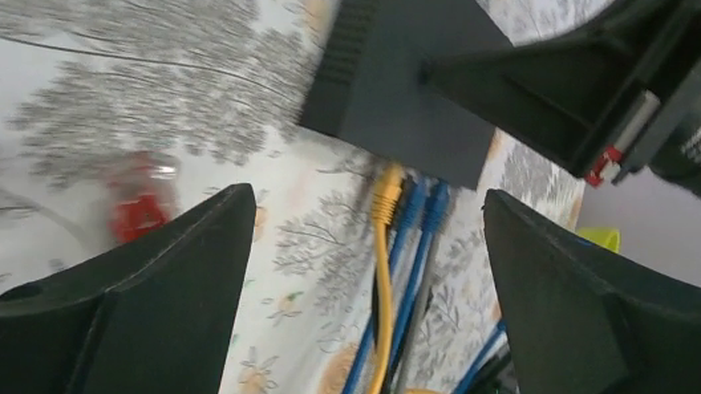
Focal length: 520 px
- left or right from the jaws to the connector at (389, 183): right
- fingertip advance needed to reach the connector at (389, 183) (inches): 3.0
